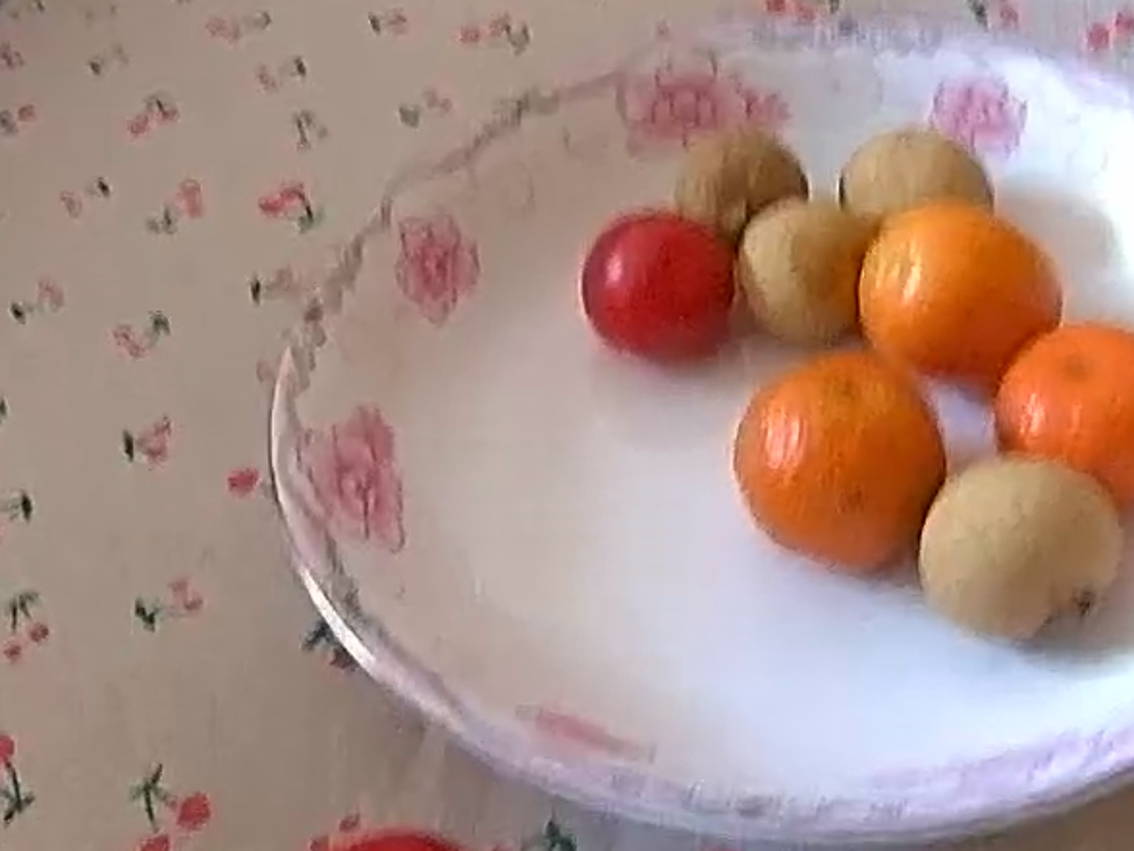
Q: Is the orange near (841,446) more likely than the white floral plate near (519,525) to fit entirely within the robot hand?
A: yes
Q: Suppose something hits the orange near (841,446) on the side next to the tan fruit near (1023,543). Does the orange near (841,446) move left or right in the image?
A: left
Q: Is it wrong to say the tan fruit near (1023,543) isn't to the left of the orange near (841,446)?
A: no
Q: Would recording the width of the white floral plate near (519,525) in place of the width of the tan fruit near (1023,543) underestimate or overestimate the true width of the tan fruit near (1023,543)?
A: overestimate
